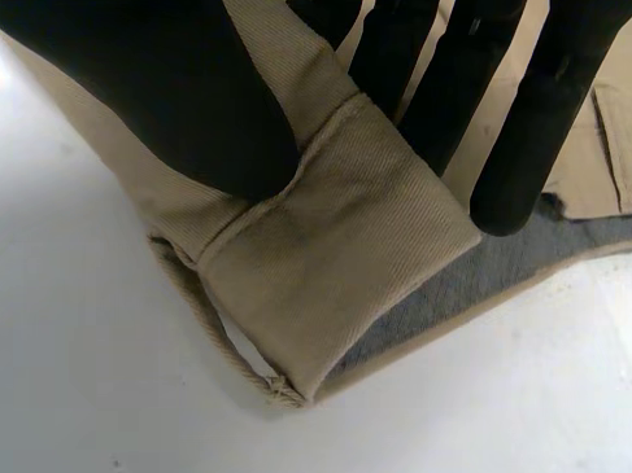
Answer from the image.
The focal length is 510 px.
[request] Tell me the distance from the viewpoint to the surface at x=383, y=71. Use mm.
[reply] 140mm.
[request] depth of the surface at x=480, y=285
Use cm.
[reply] 17.4cm.
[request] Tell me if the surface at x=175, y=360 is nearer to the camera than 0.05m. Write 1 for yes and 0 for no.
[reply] 0
